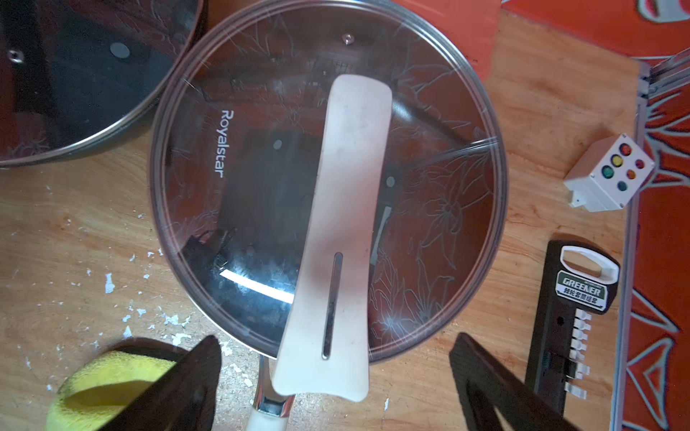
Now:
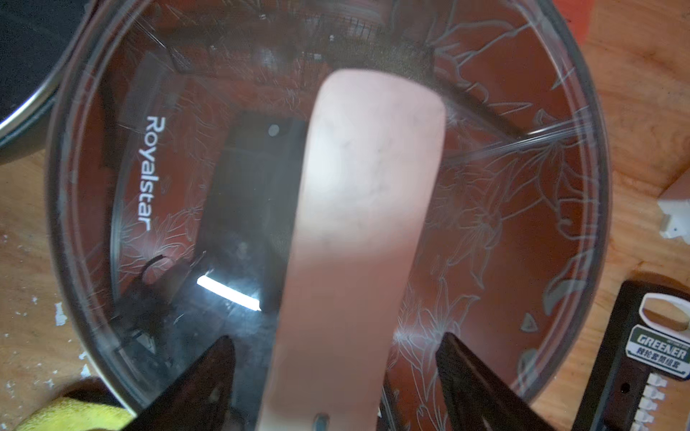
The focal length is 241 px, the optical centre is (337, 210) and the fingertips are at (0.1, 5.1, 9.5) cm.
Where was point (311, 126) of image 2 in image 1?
[328, 103]
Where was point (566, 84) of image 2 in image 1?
[480, 107]
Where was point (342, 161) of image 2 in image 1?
[344, 113]
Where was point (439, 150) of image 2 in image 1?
[391, 114]
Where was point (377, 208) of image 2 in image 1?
[363, 135]
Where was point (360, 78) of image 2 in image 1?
[351, 81]
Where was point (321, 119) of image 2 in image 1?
[334, 95]
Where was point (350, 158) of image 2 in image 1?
[348, 112]
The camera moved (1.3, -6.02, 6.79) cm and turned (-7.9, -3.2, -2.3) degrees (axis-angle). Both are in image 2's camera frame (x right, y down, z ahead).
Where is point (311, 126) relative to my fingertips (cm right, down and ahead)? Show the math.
Same point in image 1: (328, 103)
Lens distortion: small, but non-square pixels can throw off triangulation
Estimated depth ≈ 7.6 cm
Right of the camera = (x - centre x) * depth / focal length = (311 - 337) * 7.6 / 241 = -0.8 cm
Down from the camera = (y - centre y) * depth / focal length = (126 - 210) * 7.6 / 241 = -2.6 cm
From the fingertips = (right, down, depth) - fingertips = (-0.8, -2.6, 7.6) - (0.1, 5.1, 9.5) = (-0.9, -7.7, -1.9) cm
Between the fingers? no
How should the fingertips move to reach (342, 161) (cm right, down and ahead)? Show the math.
Same point in image 1: (344, 113)
Lens distortion: small, but non-square pixels can throw off triangulation
Estimated depth ≈ 7.5 cm
Right of the camera = (x - centre x) * depth / focal length = (342 - 337) * 7.5 / 241 = 0.2 cm
Down from the camera = (y - centre y) * depth / focal length = (161 - 210) * 7.5 / 241 = -1.5 cm
From the fingertips = (right, down, depth) - fingertips = (0.2, -1.5, 7.5) - (0.1, 5.1, 9.5) = (0.1, -6.6, -2.0) cm
Between the fingers? no
